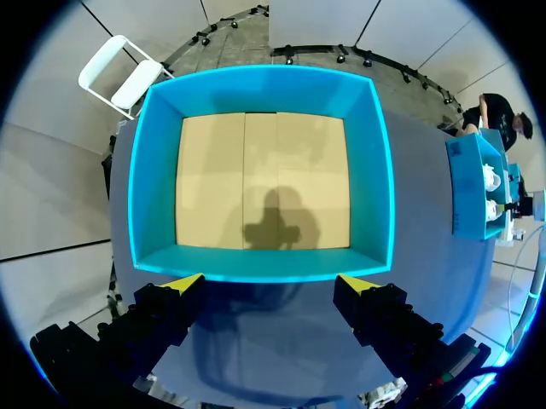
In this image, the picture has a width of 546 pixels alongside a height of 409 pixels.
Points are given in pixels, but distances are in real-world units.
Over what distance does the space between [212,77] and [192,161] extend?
0.176m

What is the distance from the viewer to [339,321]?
1.128 ft

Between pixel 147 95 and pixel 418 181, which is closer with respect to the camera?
pixel 147 95

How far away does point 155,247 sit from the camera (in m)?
0.261

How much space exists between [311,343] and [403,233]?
348 mm

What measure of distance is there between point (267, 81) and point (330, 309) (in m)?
0.466

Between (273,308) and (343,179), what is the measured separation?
12.08 inches

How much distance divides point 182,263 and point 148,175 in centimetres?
15.3

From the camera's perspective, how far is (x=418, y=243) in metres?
0.346

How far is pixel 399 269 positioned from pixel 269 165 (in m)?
0.397

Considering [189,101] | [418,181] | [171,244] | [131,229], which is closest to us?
[131,229]

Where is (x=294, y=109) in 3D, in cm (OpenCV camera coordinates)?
(4.7, -20.2, 32.6)

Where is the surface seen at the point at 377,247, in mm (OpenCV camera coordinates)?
(159, 58, 234)

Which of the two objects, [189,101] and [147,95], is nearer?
[147,95]

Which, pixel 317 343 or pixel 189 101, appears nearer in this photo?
pixel 189 101

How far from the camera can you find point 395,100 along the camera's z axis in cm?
113.2

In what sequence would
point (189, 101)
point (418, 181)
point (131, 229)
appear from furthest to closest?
point (418, 181), point (189, 101), point (131, 229)

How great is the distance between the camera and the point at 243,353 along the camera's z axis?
34.2 centimetres

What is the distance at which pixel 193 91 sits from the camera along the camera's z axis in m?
0.247

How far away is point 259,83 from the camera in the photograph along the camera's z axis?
244 millimetres

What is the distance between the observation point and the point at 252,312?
34.2 cm

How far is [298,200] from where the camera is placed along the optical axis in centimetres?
34.0

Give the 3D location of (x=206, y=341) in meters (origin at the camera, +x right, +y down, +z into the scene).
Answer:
(-0.162, 0.332, 0.341)
